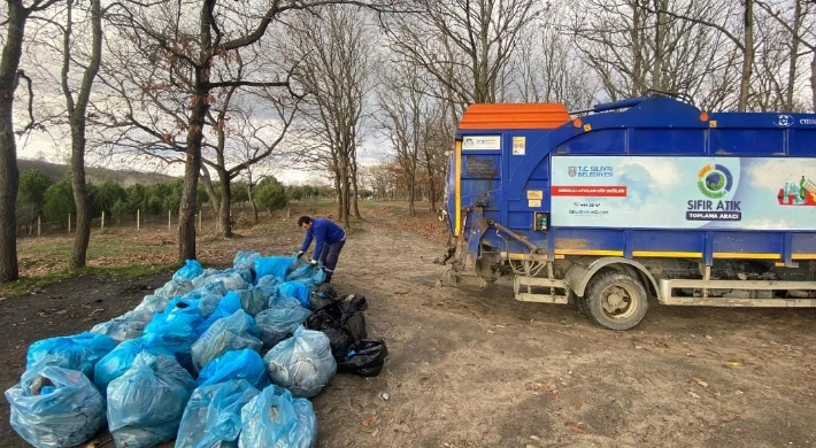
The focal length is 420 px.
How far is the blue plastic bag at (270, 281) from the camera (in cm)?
589.8
